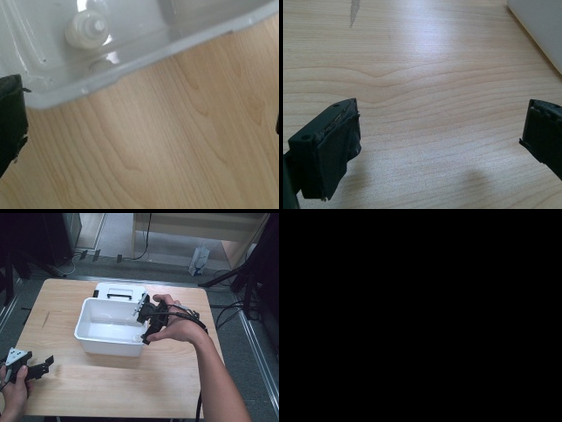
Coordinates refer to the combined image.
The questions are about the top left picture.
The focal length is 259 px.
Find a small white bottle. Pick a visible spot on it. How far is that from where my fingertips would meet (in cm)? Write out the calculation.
Where the fingertips would meet: pixel (150, 88), depth ~ 11.2 cm
Small white bottle: pixel (84, 31), depth ~ 23.8 cm
Ahead = object depth - fingertip depth = 23.8 - 11.2 = 12.6 cm
Right of the fingertips ~ -5.0 cm
Down from the fingertips ~ -4.3 cm
Straight-line distance = sqrt(ahead**2 + right**2 + down**2) = sqrt(12.6**2 + (-5.0)**2 + (-4.3)**2) = 14.2 cm
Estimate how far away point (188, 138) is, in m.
0.28
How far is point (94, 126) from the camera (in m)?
0.25
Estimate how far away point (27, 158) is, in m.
0.24
